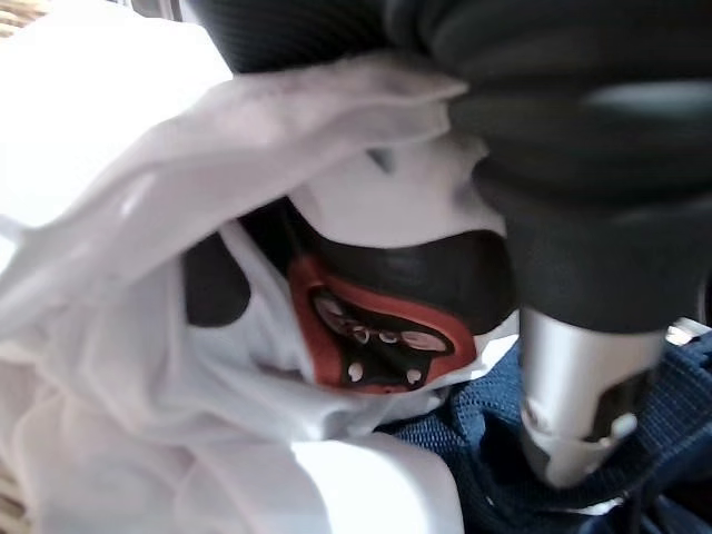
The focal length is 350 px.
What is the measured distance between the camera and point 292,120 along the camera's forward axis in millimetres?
65

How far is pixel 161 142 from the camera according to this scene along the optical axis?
0.07m

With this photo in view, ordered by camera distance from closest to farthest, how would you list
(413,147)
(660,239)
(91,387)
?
(660,239)
(413,147)
(91,387)

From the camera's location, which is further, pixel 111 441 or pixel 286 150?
pixel 111 441

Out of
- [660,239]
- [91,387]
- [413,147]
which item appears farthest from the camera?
[91,387]

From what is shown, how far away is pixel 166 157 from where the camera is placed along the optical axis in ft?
0.23

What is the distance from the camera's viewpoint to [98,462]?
10.3cm

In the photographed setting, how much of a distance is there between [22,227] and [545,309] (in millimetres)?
116

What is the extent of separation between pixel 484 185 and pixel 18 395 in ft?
0.49

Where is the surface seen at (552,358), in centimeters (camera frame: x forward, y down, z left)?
(7.0, 1.4, -3.8)

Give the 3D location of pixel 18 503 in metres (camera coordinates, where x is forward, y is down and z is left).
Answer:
(0.107, 0.068, 0.109)

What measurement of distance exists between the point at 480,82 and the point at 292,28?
34 millimetres

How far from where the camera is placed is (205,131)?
0.221 ft

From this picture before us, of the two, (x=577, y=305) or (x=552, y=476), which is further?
(x=552, y=476)

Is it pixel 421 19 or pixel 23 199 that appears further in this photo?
pixel 23 199

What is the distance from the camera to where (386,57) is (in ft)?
0.20

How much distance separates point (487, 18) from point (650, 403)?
116 mm

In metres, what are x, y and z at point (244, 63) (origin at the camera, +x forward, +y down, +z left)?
(0.068, -0.044, 0.023)

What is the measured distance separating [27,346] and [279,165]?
9.1 cm

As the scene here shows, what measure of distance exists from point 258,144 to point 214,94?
14 mm

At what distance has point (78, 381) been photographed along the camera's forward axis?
3.82 inches

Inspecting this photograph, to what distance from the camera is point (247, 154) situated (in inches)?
2.68

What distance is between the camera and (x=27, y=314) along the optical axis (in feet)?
0.28
